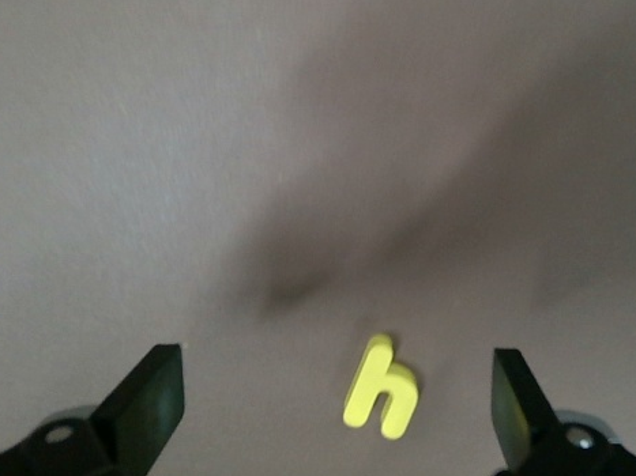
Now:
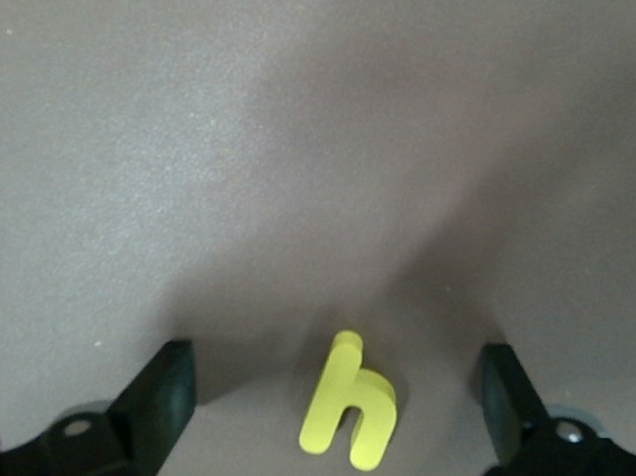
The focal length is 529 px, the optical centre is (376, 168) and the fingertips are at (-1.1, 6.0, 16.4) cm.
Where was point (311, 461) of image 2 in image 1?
[351, 432]
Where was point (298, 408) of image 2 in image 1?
[341, 392]
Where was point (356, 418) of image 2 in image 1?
[385, 400]
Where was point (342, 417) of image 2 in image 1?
[376, 400]
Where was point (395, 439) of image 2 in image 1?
[415, 416]
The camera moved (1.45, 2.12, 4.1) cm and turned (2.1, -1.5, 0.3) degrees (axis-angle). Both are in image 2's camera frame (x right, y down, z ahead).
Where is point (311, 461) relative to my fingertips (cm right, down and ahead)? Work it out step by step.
In image 1: (351, 432)
Lens distortion: small
With the camera's turn undone = (351, 432) rotated by (-2.1, 1.5, -0.3) degrees = (366, 457)
Parallax in x = 366 - 311 = 55 px
Pixels from centre = 366 - 376 = -10 px
Depth = (focal length * move right - pixels from centre * move ahead) / parallax = (529 * 1.45 - (-10) * 4.1) / 55 = (767.05 - (-41)) / 55 = 808.05 / 55 = 14.7 cm
Right of the camera ≈ -1.8 cm
Down from the camera ≈ 8.3 cm
Offset = (right, down, depth) - fingertips = (-1.8, 8.3, 14.7) - (-1.1, 6.0, 16.4) = (-0.7, 2.3, -1.7) cm
If I closed now, would that point be between the fingertips? no
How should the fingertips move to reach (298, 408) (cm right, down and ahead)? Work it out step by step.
In image 1: (341, 392)
Lens distortion: small
With the camera's turn undone = (341, 392) rotated by (-2.1, 1.5, -0.3) degrees = (356, 415)
Parallax in x = 356 - 298 = 58 px
Pixels from centre = 356 - 376 = -20 px
Depth = (focal length * move right - pixels from centre * move ahead) / parallax = (529 * 1.45 - (-20) * 4.1) / 58 = (767.05 - (-82)) / 58 = 849.05 / 58 = 14.6 cm
Right of the camera = (x - centre x) * depth / focal length = (298 - 376) * 14.6 / 529 = -2.2 cm
Down from the camera = (y - centre y) * depth / focal length = (408 - 168) * 14.6 / 529 = 6.6 cm
Offset = (right, down, depth) - fingertips = (-2.2, 6.6, 14.6) - (-1.1, 6.0, 16.4) = (-1.1, 0.6, -1.8) cm
If I closed now, would that point be between the fingertips? yes
